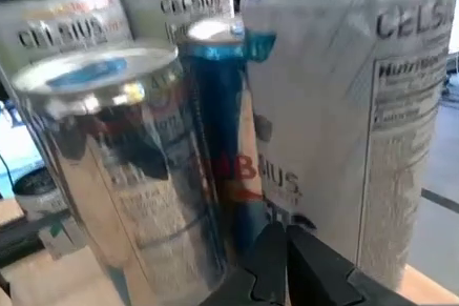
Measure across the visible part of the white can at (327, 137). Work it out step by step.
Real size ≈ 4.7 cm
Opposite edges: (258, 137), (431, 137)
Size in the image = 431 − 258 = 173 px
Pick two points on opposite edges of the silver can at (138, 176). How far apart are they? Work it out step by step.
Real size ≈ 4.7 cm
Opposite edges: (65, 195), (202, 161)
Size in the image = √((202 − 65)² + (195 − 161)²) = 141 px
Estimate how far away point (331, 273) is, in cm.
7.1
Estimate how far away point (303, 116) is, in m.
0.086
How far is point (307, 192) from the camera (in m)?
0.098
